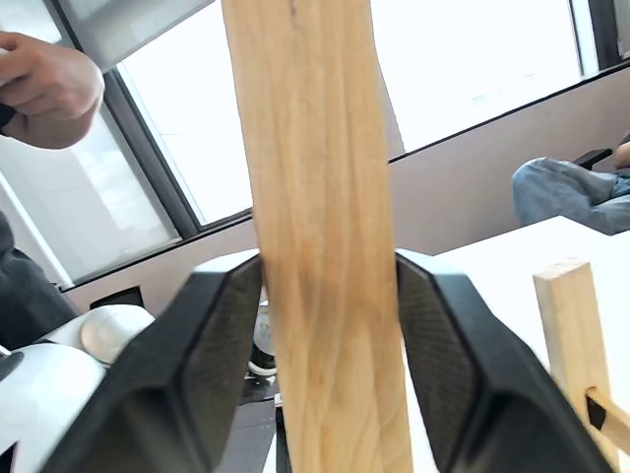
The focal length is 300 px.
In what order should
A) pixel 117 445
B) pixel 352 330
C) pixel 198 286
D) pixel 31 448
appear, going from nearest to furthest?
pixel 117 445 < pixel 198 286 < pixel 352 330 < pixel 31 448

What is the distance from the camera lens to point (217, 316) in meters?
0.066

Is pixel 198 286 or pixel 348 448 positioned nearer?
pixel 198 286

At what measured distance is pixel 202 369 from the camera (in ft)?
0.198

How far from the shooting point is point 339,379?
9.9cm

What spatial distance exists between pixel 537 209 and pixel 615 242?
0.531 metres

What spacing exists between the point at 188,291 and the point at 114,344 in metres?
0.285

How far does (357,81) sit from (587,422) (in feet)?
0.993

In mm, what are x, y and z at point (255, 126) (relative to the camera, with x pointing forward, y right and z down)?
(88, -19, -36)

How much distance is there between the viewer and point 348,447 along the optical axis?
4.10 inches

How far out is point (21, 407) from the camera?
7.83 inches

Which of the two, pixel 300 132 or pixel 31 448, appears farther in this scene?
pixel 31 448

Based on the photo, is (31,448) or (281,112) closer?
(281,112)

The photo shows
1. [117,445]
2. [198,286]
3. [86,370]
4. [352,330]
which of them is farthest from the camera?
[86,370]

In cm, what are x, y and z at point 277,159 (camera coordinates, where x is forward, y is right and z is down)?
(8.8, -1.3, -2.7)

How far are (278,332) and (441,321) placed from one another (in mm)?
54

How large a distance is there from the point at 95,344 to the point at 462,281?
0.333 metres

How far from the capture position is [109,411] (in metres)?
0.048

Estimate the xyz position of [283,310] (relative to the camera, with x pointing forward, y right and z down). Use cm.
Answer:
(9.6, -1.2, 2.0)

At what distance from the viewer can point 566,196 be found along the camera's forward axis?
1041 mm

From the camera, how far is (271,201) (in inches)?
3.53

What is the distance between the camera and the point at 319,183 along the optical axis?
87 mm

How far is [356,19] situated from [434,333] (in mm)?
84
